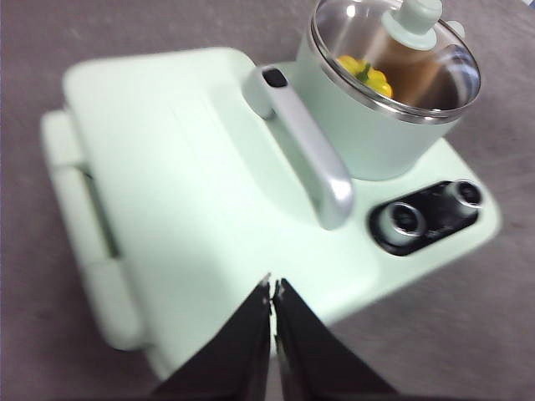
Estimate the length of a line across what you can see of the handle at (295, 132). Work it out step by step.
Physical span ≈ 13.9 cm
Opposite edges: (256, 67), (346, 218)
Span in the image = √((346 - 256)² + (218 - 67)²) = 176 px
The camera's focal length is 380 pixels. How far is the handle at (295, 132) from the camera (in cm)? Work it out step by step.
Distance from the camera = focal length · physical span / span in the image = 380 · 13.9 / 176 = 30.0 cm
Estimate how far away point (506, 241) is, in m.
0.44
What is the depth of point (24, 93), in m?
0.38
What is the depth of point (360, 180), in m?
0.36
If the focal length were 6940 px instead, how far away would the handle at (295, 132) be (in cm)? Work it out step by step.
Distance from the camera = focal length · physical span / span in the image = 6940 · 13.9 / 176 = 548.1 cm
